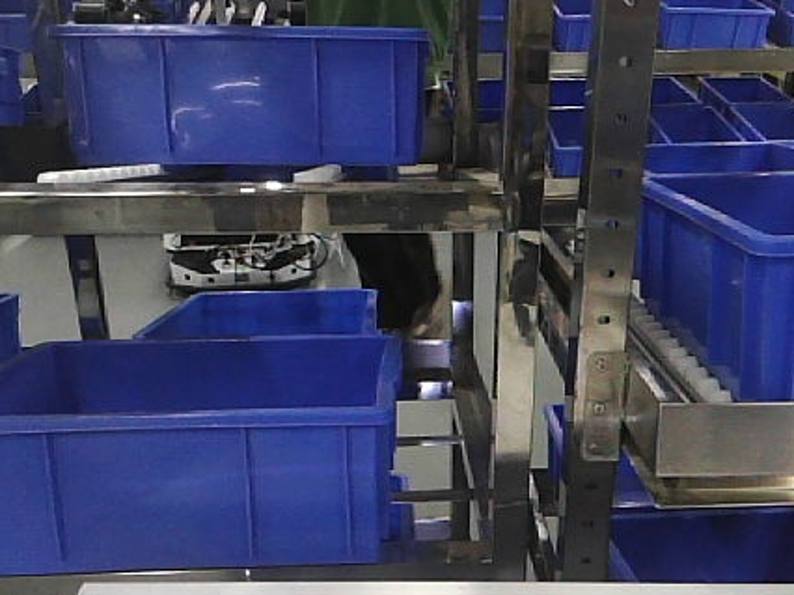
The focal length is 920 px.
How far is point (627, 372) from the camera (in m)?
0.92
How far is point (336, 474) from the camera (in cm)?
93.7
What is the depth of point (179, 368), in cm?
123.9
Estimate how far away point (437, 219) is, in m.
0.82
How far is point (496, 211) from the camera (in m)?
0.83
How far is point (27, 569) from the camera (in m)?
0.95
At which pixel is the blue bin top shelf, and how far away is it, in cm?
(135, 94), 118.8 cm
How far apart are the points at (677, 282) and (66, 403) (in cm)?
81.7
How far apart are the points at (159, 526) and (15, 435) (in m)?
0.17
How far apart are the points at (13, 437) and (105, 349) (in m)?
0.33
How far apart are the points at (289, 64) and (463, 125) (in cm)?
40.2
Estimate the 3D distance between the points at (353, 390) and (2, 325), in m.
0.70
